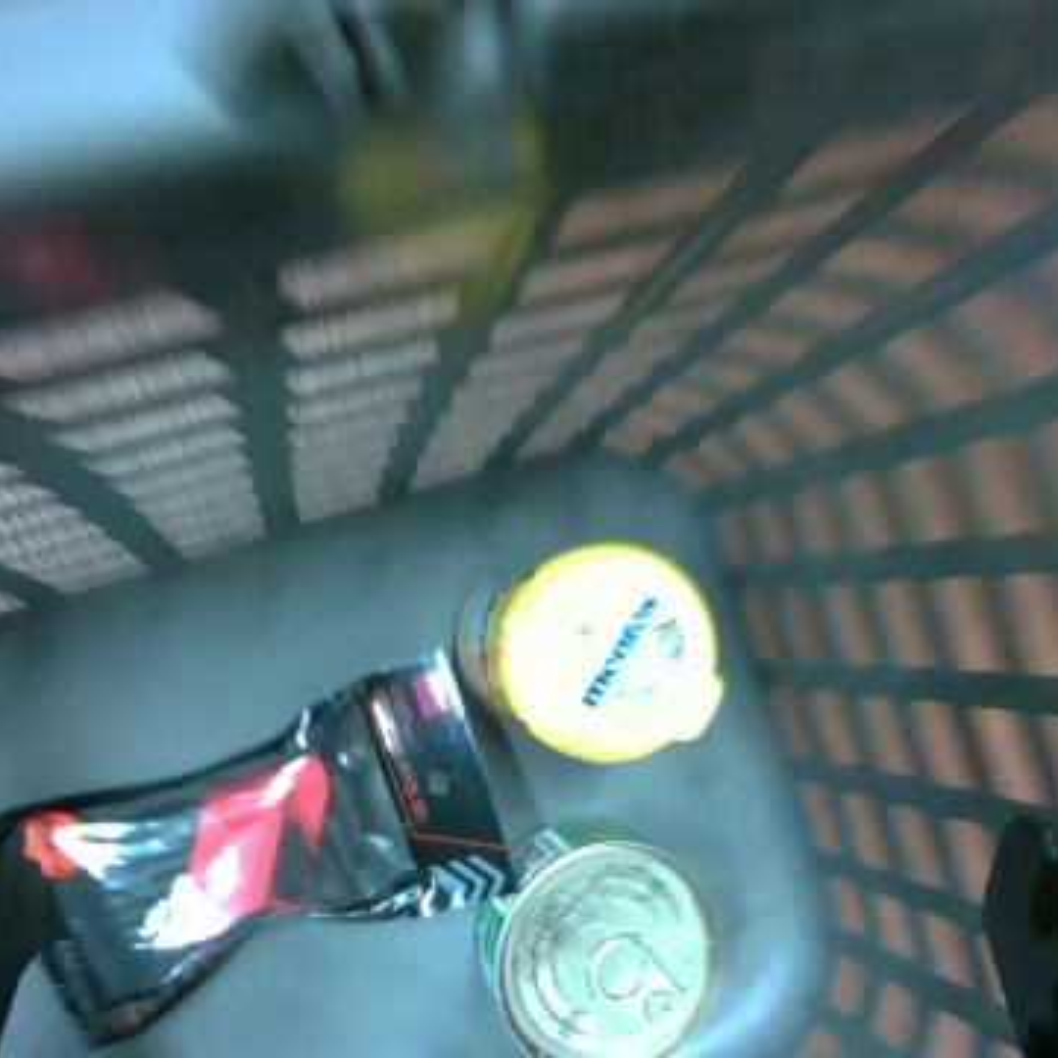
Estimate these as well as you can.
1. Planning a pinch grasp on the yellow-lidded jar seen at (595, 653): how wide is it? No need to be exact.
Probably around 6 centimetres.
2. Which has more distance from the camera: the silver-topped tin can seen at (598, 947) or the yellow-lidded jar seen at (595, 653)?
The silver-topped tin can is further.
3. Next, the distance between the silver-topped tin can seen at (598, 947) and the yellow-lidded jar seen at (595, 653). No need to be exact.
I'd say 12 centimetres.
